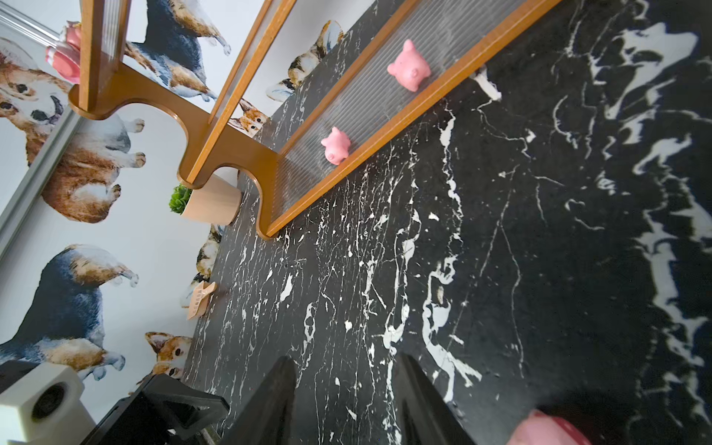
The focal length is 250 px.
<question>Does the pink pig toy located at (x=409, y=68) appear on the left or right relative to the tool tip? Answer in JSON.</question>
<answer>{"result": "right"}</answer>
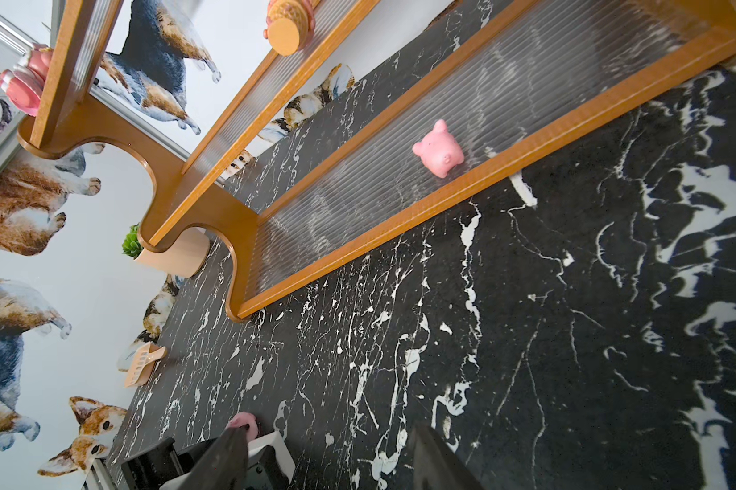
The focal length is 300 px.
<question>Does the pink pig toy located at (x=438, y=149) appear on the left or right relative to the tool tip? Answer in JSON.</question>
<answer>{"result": "right"}</answer>
